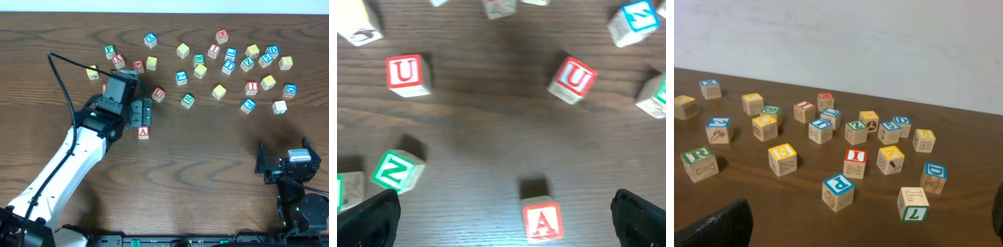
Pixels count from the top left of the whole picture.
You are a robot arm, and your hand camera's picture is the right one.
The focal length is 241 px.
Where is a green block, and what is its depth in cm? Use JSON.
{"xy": [913, 204], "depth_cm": 28.4}
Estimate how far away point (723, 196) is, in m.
0.29
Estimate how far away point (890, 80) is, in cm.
59.9
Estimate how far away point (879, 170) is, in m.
0.38
